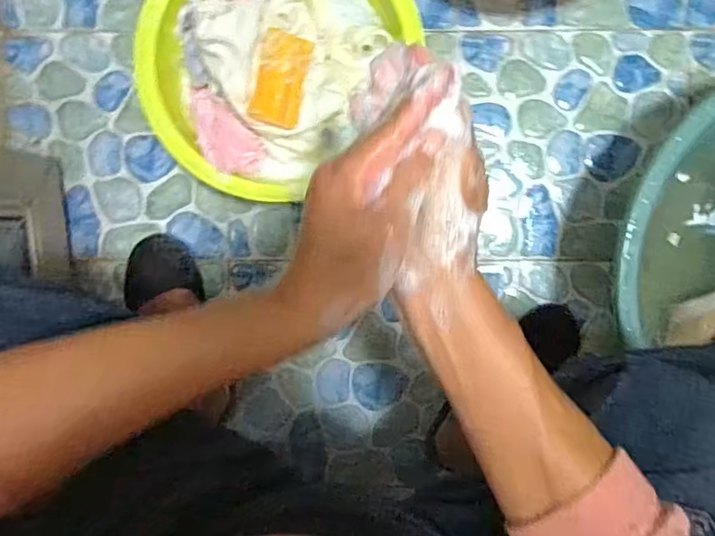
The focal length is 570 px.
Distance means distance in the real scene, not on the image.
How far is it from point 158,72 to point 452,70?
1.447ft

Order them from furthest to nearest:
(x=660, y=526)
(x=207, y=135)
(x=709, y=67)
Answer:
(x=709, y=67), (x=207, y=135), (x=660, y=526)

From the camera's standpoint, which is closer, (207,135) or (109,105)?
(207,135)

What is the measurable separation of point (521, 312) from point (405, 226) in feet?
1.65

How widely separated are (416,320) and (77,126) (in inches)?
24.03

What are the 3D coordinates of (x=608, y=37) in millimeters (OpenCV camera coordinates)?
(328, -301, 715)

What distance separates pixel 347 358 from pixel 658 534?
0.49 m

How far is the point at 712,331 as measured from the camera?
66.8 cm

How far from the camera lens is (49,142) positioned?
29.32 inches

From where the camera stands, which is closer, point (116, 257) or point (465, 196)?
point (465, 196)

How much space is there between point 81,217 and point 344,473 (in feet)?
1.59

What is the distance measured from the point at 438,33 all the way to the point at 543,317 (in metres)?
0.39

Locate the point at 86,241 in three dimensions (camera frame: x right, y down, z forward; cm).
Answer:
(-35.6, -3.6, 76.4)

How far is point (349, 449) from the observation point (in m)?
0.79

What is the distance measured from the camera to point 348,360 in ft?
2.50

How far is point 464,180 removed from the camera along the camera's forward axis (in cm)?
30.3

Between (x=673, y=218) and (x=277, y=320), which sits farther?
(x=673, y=218)

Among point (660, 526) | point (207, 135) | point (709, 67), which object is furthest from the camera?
point (709, 67)

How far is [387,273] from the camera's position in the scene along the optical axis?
0.29 meters

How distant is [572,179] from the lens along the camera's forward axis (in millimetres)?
731

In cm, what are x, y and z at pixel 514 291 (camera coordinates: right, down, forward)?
(20.7, 3.1, 74.6)

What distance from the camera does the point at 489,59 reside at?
0.72 metres

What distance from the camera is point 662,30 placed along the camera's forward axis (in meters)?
0.71
